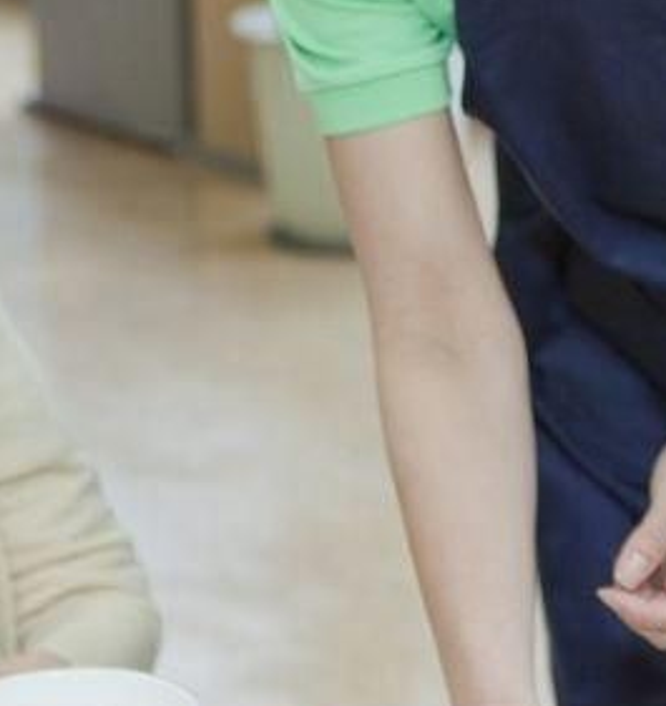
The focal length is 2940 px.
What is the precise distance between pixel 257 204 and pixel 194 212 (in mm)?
127

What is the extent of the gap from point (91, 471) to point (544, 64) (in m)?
0.50

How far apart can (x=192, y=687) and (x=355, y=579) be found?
38 centimetres

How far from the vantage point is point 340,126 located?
1740mm

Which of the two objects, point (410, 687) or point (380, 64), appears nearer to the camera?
point (380, 64)

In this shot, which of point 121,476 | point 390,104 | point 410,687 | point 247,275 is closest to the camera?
point 390,104

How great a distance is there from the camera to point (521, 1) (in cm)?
175

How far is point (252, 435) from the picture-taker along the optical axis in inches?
170

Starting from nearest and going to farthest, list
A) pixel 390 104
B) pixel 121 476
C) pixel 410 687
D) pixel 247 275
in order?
1. pixel 390 104
2. pixel 410 687
3. pixel 121 476
4. pixel 247 275

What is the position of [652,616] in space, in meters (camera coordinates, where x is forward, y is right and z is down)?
(1.63, 0.18, 0.15)

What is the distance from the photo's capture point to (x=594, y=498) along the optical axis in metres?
1.96

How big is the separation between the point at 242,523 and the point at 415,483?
224 centimetres

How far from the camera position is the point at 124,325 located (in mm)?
4865

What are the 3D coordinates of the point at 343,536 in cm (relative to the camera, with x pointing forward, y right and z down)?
(392, 1, 24)

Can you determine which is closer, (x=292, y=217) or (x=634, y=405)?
(x=634, y=405)

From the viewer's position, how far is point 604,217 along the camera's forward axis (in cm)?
185

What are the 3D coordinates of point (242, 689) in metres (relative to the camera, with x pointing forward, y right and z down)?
(3.43, -0.10, 0.39)

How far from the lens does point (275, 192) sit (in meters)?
5.32

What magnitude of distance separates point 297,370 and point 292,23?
285cm

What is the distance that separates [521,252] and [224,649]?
1.68 metres

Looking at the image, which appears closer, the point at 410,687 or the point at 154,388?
the point at 410,687

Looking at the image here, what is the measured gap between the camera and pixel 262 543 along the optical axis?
3898 mm

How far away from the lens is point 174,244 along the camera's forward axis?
212 inches
